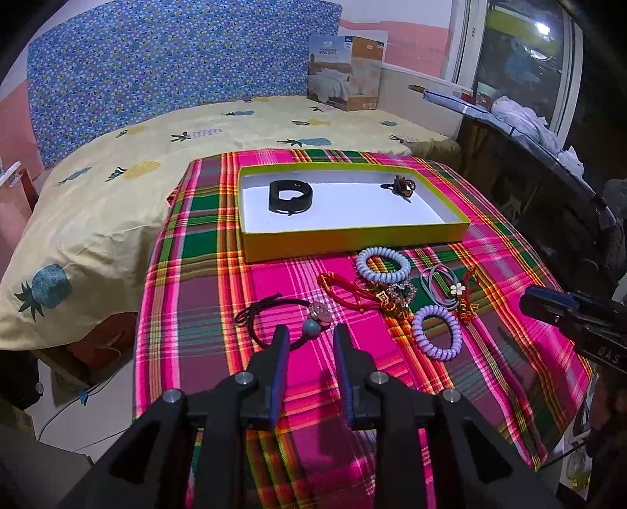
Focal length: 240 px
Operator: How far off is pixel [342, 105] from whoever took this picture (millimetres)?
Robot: The camera is 1224 millimetres from pixel [342, 105].
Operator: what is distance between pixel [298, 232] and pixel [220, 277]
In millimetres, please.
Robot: Close to 78 millimetres.
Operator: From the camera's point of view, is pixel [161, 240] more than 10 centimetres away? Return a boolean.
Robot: true
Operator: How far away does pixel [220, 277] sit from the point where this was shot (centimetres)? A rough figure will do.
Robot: The camera is 20 centimetres from pixel [220, 277].
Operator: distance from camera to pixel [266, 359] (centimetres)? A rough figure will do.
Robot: About 9 centimetres.
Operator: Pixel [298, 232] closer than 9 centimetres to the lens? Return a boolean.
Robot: false
